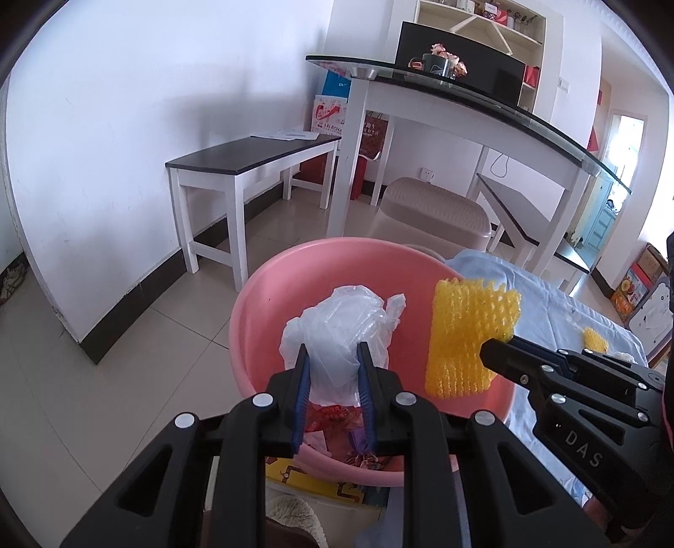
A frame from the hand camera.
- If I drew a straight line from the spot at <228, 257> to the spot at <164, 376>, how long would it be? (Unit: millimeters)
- approx 446 mm
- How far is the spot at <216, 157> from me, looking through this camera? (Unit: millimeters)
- 709 mm from the camera.
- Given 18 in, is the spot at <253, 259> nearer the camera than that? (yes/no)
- No
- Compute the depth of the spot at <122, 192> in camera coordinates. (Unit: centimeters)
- It's roughly 52.7 cm from the lens.
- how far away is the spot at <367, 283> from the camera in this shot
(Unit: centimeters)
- That's 28.1 cm.
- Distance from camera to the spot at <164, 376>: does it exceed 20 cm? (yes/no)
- Yes
